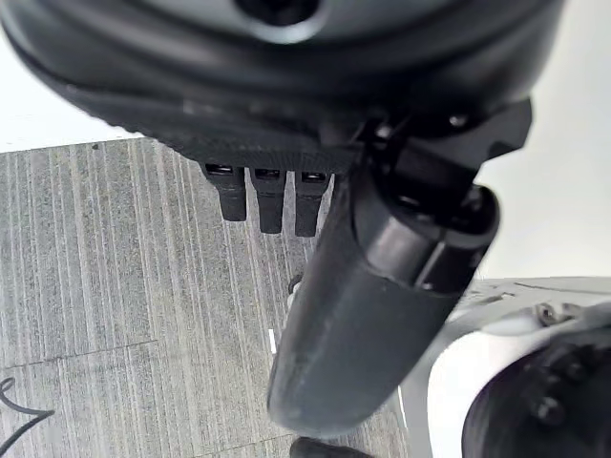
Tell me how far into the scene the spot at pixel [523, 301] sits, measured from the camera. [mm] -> Approximately 103 mm.
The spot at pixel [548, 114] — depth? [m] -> Somewhere near 0.401 m.
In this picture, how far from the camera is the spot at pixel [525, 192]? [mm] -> Around 462 mm.
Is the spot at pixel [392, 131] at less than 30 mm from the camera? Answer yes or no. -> No.
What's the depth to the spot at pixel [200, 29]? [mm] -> The depth is 38 mm.
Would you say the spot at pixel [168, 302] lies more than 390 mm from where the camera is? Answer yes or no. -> Yes.
